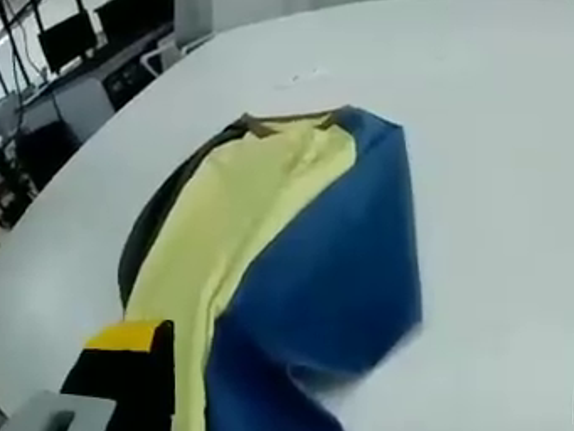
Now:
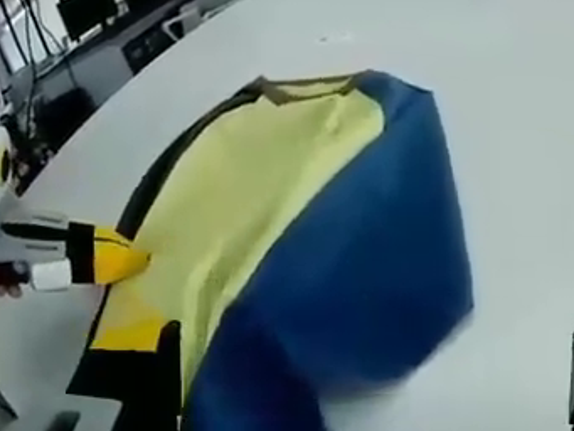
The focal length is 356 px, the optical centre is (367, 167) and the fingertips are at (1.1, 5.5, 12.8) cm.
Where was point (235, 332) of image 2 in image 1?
[227, 338]
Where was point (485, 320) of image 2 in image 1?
[445, 330]
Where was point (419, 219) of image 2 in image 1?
[381, 241]
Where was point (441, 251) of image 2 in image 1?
[401, 271]
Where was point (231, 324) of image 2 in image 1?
[222, 331]
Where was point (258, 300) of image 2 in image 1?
[244, 309]
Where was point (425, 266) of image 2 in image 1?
[386, 284]
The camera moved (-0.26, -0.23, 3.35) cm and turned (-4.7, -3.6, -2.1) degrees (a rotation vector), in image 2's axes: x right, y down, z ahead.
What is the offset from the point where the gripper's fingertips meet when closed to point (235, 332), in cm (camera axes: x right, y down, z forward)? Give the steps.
Same point in image 1: (227, 338)
Lens distortion: too large to triangulate
Depth by eye ≈ 16.6 cm
Right of the camera ≈ -7.0 cm
Down from the camera ≈ 8.8 cm
Offset = (right, down, depth) − fingertips = (-7.0, 8.8, 16.6) − (1.1, 5.5, 12.8) = (-8.1, 3.3, 3.8) cm
Between the fingers? no
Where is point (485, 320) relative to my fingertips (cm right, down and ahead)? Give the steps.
Same point in image 1: (445, 330)
Lens distortion: noticeable, but triangulation still works here
Without the rotation = (445, 330) rotated by (4.7, 3.6, 2.1) degrees = (460, 301)
Parallax in x = 460 − 485 = -25 px
Pixels from centre = 460 − 367 = 93 px
Depth = (focal length × move right − pixels from centre × move ahead) / parallax = (356 × (-0.26) − 93 × 3.35) / (-25) = (-92.56 − 311.55) / (-25) = -404.11 / (-25) = 16.2 cm
Right of the camera ≈ 6.0 cm
Down from the camera ≈ 7.8 cm
Offset = (right, down, depth) − fingertips = (6.0, 7.8, 16.2) − (1.1, 5.5, 12.8) = (4.9, 2.3, 3.4) cm
Between the fingers? no
